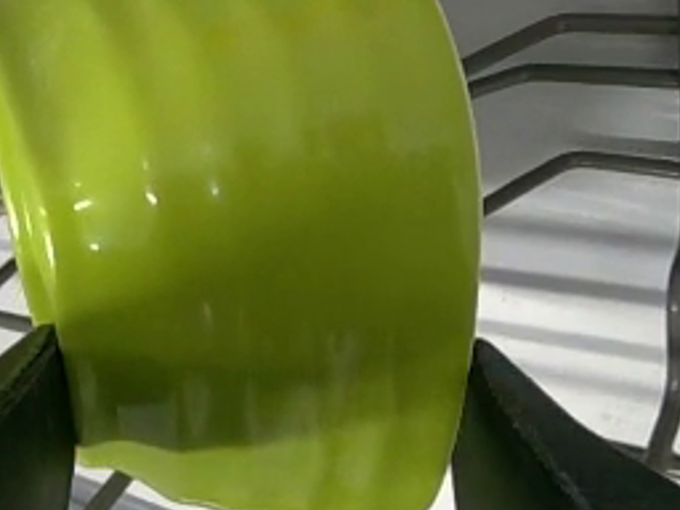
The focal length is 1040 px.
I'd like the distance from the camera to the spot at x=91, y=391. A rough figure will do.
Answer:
5 inches.
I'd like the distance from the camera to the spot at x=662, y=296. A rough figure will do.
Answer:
9 inches.
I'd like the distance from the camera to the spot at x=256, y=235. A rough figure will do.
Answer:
5 inches.
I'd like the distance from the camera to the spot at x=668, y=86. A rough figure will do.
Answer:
7 inches.
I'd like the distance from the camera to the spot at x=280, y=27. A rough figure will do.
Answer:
5 inches.
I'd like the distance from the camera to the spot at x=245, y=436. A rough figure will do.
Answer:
5 inches.
